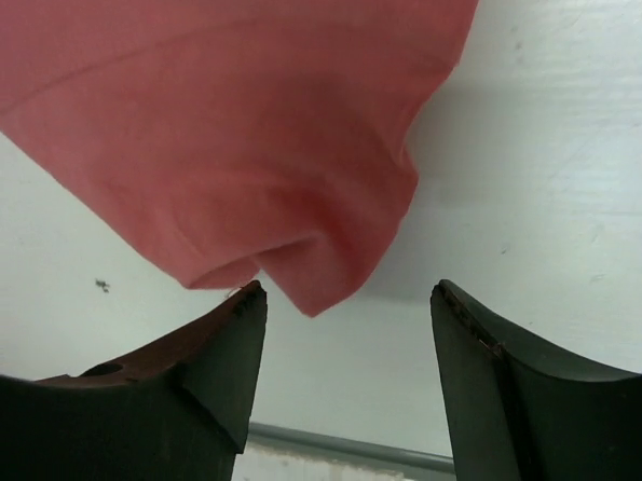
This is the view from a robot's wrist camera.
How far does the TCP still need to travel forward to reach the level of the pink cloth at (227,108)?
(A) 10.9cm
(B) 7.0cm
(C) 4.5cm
(B)
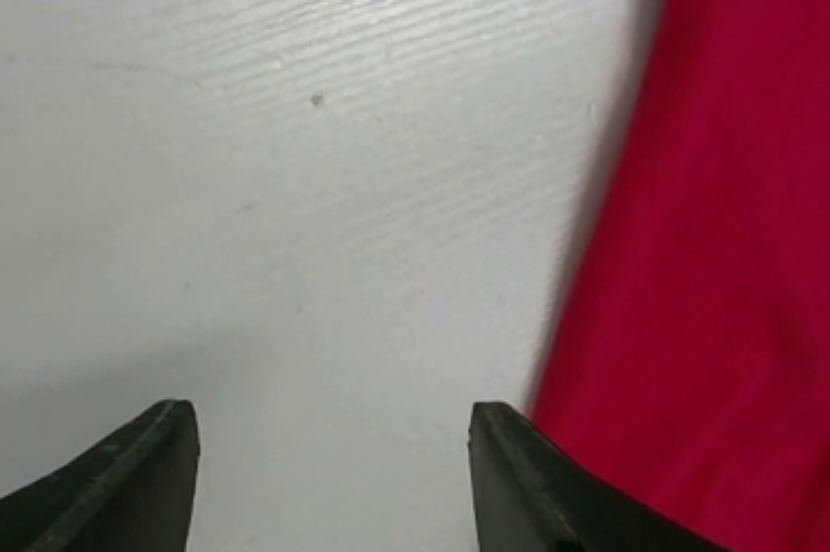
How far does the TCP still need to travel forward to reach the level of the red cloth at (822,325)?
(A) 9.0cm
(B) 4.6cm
(A)
